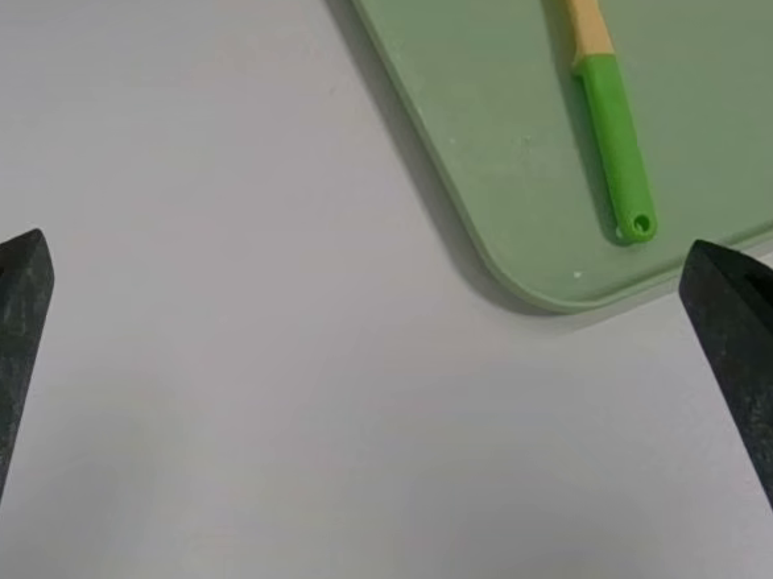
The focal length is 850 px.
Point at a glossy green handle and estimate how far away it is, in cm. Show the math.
Pixel: (595, 70)
Endpoints: (593, 55), (644, 240)
Span in the image = √((644 - 593)² + (240 - 55)²) = 192 px
True span ≈ 7.4 cm
Distance from the camera = focal length × true span / span in the image = 850 × 7.4 / 192 = 32.8 cm
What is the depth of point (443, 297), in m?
0.306
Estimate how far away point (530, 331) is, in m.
0.304
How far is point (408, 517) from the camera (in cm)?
27.9
